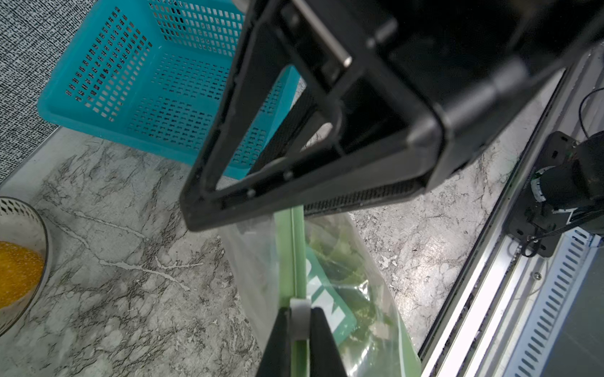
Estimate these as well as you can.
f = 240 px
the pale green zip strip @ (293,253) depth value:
3.7 inches
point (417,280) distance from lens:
14.6 inches
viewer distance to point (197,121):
16.6 inches
